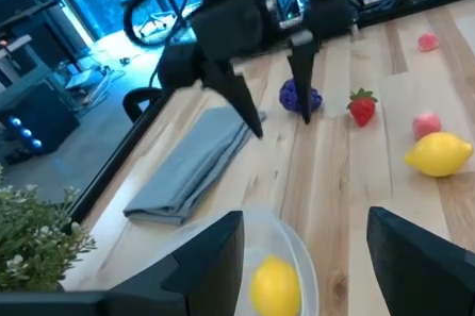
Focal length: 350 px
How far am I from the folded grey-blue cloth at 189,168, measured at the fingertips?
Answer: 397 millimeters
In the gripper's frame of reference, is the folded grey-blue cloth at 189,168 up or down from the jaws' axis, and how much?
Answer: down 117 millimeters
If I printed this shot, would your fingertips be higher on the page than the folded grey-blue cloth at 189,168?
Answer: no
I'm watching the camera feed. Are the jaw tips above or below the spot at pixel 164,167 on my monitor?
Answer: below
